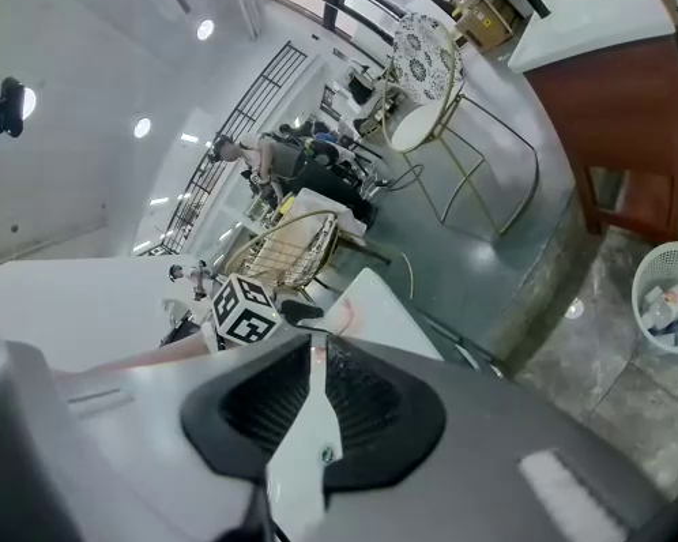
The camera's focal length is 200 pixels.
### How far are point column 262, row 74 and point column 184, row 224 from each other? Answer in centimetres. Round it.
498 centimetres.

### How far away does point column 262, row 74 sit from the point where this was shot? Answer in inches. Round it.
151 inches.

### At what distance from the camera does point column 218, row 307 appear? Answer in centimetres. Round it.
28 centimetres.

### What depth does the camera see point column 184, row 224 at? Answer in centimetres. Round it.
507 centimetres.

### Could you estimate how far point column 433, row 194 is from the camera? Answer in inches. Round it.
47 inches.

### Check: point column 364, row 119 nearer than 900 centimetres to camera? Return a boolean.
True

